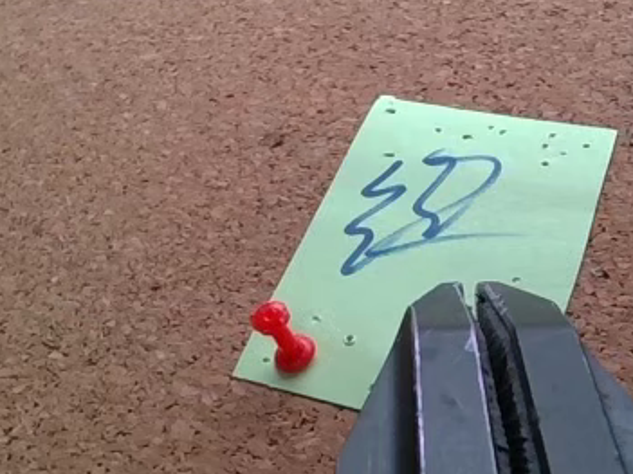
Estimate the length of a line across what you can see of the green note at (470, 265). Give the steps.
Actual size ≈ 5.3 cm
Endpoints: (312, 222), (569, 293)
Size in the image = √((569 - 312)² + (293 - 222)²) = 267 px
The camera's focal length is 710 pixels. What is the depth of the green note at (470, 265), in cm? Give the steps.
Depth = focal length × actual size / size in the image = 710 × 5.3 / 267 = 14.1 cm
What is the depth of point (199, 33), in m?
0.20
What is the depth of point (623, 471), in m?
0.06
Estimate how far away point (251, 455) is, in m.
0.12
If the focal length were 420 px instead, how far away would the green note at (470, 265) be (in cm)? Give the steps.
Depth = focal length × actual size / size in the image = 420 × 5.3 / 267 = 8.3 cm
